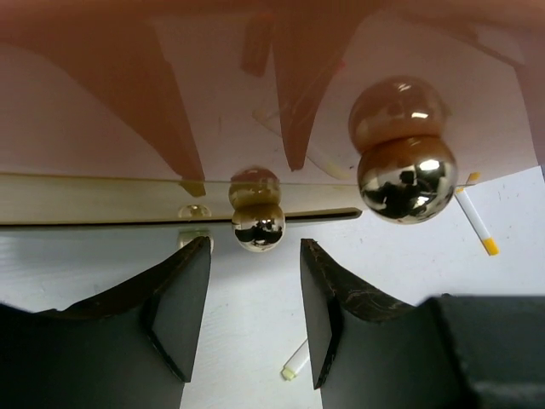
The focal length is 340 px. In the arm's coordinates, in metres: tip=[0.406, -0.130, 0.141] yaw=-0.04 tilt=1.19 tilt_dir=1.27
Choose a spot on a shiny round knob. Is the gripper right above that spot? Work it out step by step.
Shiny round knob: pixel (257, 225)
Where the gripper would land: (254, 245)
Offset right in the picture ≈ -0.007 m
Offset up in the picture ≈ 0.007 m
Picture right, in the arm's axes = (cos(yaw), sin(yaw)) = (cos(-0.04), sin(-0.04)) = (0.999, -0.040)
Picture up, in the arm's axes = (-sin(yaw), cos(yaw)) = (0.040, 0.999)
Move = offset right · picture right + offset up · picture up = -0.007 · (0.999, -0.040) + 0.007 · (0.040, 0.999) = (-0.007, 0.007) m
New position = tip + move = (0.406, -0.130) + (-0.007, 0.007) = (0.399, -0.123) m
Length of the move = √((-0.007)² + 0.007²) = 0.010 m
Lined up (within 0.02 m)? 0.010 < 0.02, so yes
